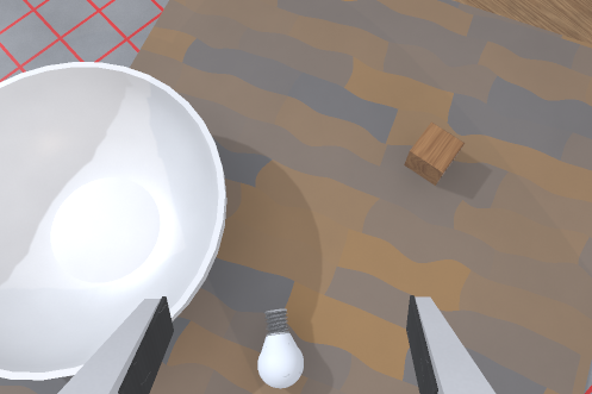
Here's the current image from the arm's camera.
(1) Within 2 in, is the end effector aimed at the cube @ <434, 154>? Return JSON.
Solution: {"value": false}
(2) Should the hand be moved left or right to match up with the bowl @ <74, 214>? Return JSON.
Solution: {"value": "left"}
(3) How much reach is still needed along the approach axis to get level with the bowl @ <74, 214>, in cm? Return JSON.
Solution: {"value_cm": 12.4}
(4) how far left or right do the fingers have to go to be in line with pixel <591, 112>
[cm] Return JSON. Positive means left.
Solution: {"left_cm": -16.9}
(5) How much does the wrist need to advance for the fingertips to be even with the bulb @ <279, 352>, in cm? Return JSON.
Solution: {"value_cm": 5.8}
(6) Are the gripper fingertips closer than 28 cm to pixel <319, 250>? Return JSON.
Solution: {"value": true}
